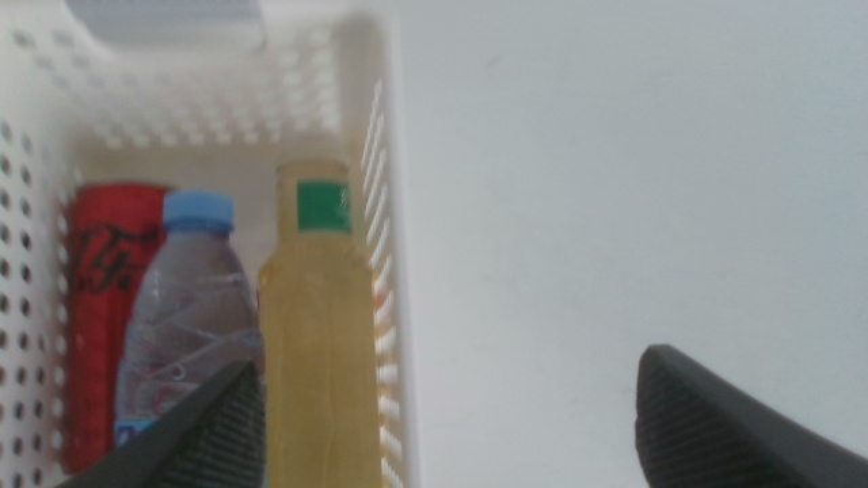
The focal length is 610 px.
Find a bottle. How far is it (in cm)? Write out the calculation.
Pixel: (191, 330)
Edge pixels: (132, 317), (255, 324)
Span in the image = sqrt((255 - 132)^2 + (324 - 317)^2) = 123 px
Actual span: about 5.6 cm
Depth = focal length * actual span / span in the image = 610 * 5.6 / 123 = 27.8 cm
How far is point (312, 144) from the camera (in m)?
0.386
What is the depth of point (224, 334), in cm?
27.6
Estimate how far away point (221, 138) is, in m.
0.362
